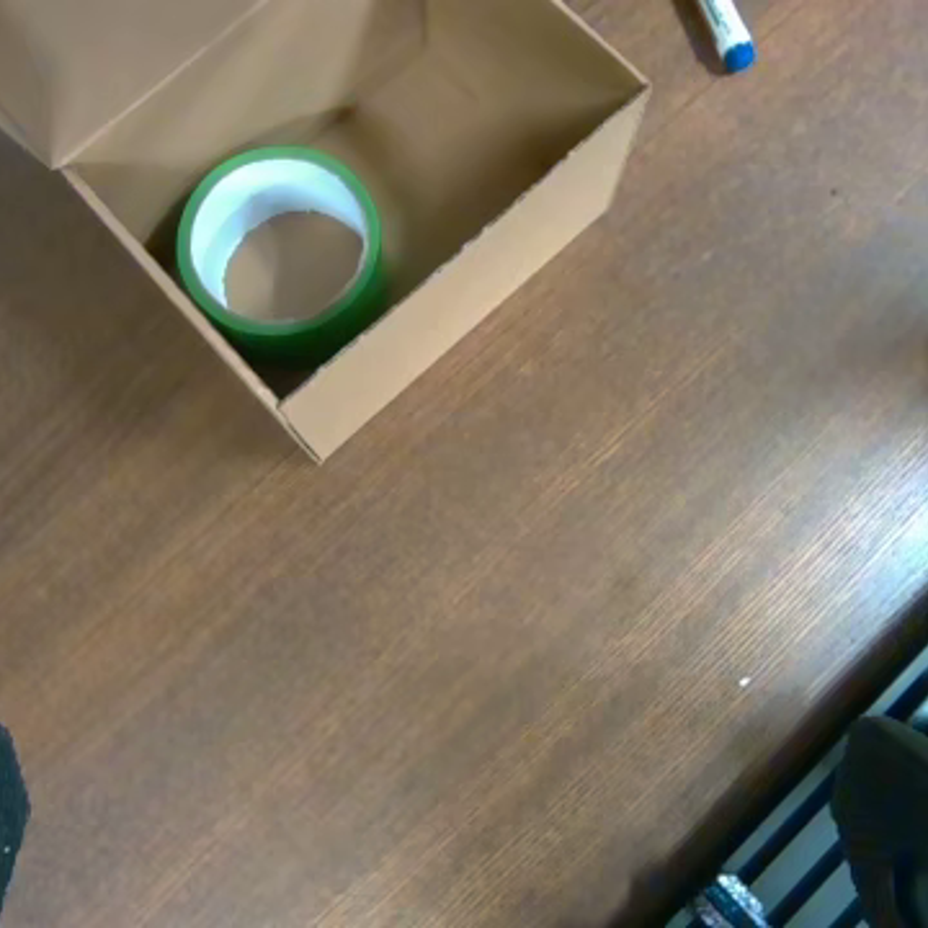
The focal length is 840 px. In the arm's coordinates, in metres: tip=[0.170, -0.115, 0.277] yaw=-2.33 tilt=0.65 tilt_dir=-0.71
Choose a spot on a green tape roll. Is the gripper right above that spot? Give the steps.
Green tape roll: at (274, 181)
Spot straight below the gripper: (460, 666)
Offset right in the image ≈ -0.088 m
Offset up in the image ≈ 0.220 m
Image right, in the arm's axes = (cos(yaw), sin(yaw)) = (cos(-2.33), sin(-2.33)) = (-0.688, -0.725)
Image up, in the arm's axes = (-sin(yaw), cos(yaw)) = (0.725, -0.688)
Move = offset right × image right + offset up × image up = -0.088 × (-0.688, -0.725) + 0.220 × (0.725, -0.688) = (0.220, -0.088) m
Goal = tip + move = (0.170, -0.115) + (0.220, -0.088) = (0.390, -0.203) m
Length of the move = √(0.220² + (-0.088)²) = 0.237 m
Lined up (within 0.02 m)? 0.237 ≥ 0.02, so no
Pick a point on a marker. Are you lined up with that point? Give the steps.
Marker: at (733, 39)
Spot straight below the gripper: (460, 666)
Offset right in the image ≈ 0.135 m
Offset up in the image ≈ 0.308 m
Image right, in the arm's axes = (cos(yaw), sin(yaw)) = (cos(-2.33), sin(-2.33)) = (-0.688, -0.725)
Image up, in the arm's axes = (-sin(yaw), cos(yaw)) = (0.725, -0.688)
Move = offset right × image right + offset up × image up = 0.135 × (-0.688, -0.725) + 0.308 × (0.725, -0.688) = (0.130, -0.310) m
Goal = tip + move = (0.170, -0.115) + (0.130, -0.310) = (0.300, -0.425) m
Length of the move = √(0.130² + (-0.310)²) = 0.336 m
Lined up (within 0.02 m)? 0.336 ≥ 0.02, so no
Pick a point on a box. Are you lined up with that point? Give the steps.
Box: at (470, 99)
Spot straight below the gripper: (460, 666)
Offset right in the image ≈ 0.003 m
Offset up in the image ≈ 0.286 m
Image right, in the arm's axes = (cos(yaw), sin(yaw)) = (cos(-2.33), sin(-2.33)) = (-0.688, -0.725)
Image up, in the arm's axes = (-sin(yaw), cos(yaw)) = (0.725, -0.688)
Move = offset right × image right + offset up × image up = 0.003 × (-0.688, -0.725) + 0.286 × (0.725, -0.688) = (0.205, -0.199) m
Goal = tip + move = (0.170, -0.115) + (0.205, -0.199) = (0.375, -0.314) m
Length of the move = √(0.205² + (-0.199)²) = 0.286 m
Lined up (within 0.02 m)? 0.286 ≥ 0.02, so no
